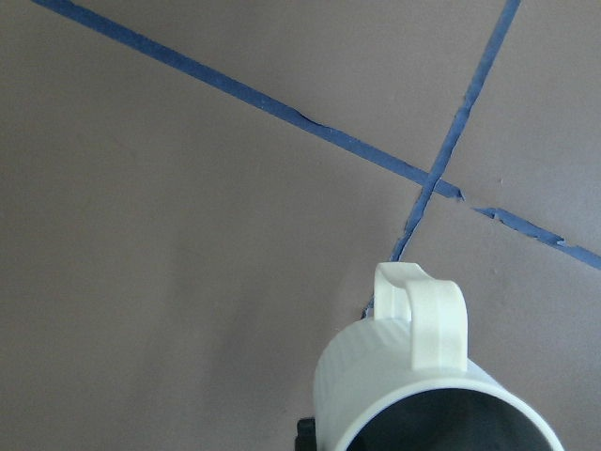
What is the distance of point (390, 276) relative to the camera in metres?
0.181

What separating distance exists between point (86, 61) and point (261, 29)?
0.112 metres

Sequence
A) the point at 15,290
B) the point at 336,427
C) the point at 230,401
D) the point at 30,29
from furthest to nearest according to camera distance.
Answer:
the point at 230,401
the point at 15,290
the point at 30,29
the point at 336,427

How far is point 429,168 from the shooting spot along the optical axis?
319mm

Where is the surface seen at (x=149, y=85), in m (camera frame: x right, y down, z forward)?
(-0.098, -0.092, 0.282)

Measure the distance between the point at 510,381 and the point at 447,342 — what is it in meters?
0.260

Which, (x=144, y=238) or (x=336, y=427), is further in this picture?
(x=144, y=238)

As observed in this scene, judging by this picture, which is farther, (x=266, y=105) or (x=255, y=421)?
(x=255, y=421)

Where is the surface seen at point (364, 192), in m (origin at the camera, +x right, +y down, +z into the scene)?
(0.046, -0.026, 0.315)

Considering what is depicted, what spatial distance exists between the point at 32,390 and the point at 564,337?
1.346 ft

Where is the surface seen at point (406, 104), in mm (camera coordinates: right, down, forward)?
(74, -87, 309)

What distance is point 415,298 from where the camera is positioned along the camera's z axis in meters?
0.153

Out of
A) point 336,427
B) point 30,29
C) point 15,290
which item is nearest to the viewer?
point 336,427

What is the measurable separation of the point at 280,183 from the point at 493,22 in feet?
0.622

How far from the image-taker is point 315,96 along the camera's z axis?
298mm

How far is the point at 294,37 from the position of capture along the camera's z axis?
0.290 m

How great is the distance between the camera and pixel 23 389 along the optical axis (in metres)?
0.301

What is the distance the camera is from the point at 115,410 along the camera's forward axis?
0.313 m

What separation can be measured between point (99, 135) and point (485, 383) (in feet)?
0.856

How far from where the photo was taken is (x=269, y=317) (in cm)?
32.0

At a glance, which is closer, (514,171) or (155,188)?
(155,188)

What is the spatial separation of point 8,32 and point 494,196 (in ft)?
1.132

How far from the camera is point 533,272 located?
346mm
